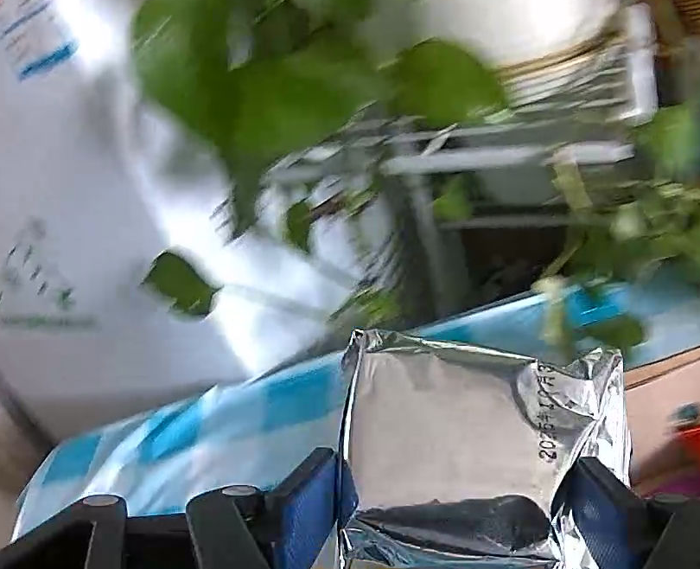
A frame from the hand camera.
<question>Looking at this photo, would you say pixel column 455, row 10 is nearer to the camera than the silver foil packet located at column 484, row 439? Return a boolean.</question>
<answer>False</answer>
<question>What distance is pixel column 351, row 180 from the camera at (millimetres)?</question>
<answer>381 millimetres.</answer>
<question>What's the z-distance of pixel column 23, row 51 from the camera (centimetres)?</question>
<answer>37.1 centimetres.</answer>
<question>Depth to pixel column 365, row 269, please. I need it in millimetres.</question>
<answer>664 millimetres.</answer>
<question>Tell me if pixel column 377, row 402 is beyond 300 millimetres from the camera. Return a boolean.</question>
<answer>False</answer>
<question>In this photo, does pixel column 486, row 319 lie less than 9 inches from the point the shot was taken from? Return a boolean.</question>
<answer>False</answer>
